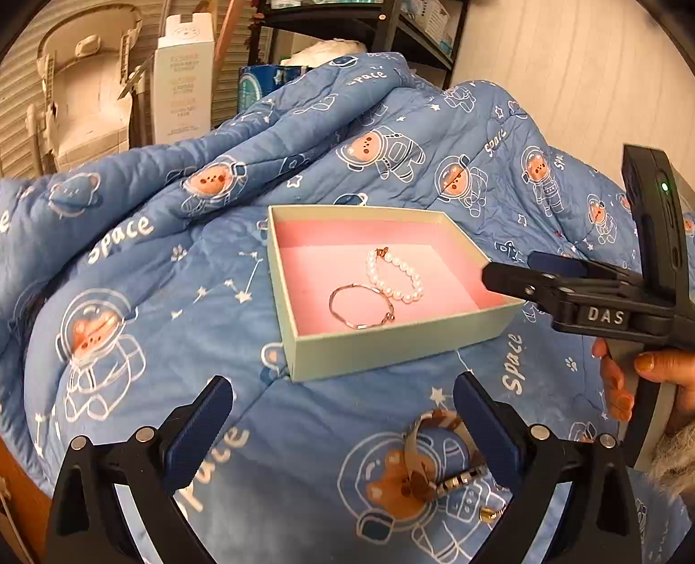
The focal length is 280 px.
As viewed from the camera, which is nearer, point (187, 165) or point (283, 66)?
point (187, 165)

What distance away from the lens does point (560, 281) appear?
11.1 centimetres

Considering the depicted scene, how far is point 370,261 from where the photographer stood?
0.280 meters

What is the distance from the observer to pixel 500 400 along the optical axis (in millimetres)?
184

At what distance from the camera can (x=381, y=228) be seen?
0.976 ft

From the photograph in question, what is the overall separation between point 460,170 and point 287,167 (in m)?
0.251

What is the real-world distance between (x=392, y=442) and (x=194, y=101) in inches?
23.54

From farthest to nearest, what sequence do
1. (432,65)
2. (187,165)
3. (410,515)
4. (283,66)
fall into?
(432,65) → (283,66) → (187,165) → (410,515)

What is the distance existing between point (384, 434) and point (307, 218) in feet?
0.654

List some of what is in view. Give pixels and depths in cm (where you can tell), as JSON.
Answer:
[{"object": "pale green box", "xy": [366, 351], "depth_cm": 16.8}, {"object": "thin rose-gold bangle", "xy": [359, 307]}, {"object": "quilt", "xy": [208, 285], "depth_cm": 21.2}, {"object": "pearl bracelet", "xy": [396, 274]}]

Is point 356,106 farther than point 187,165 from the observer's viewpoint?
Yes

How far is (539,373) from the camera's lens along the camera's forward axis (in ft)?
0.697

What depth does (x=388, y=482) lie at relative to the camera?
12.8 centimetres

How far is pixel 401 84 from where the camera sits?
39.9 centimetres

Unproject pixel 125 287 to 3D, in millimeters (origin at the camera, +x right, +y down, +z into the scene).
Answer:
(-181, 2, 173)

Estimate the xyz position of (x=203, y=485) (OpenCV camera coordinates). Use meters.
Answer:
(-0.076, 0.106, 0.102)

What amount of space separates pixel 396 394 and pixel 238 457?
0.363 feet

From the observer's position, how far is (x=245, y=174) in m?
0.279
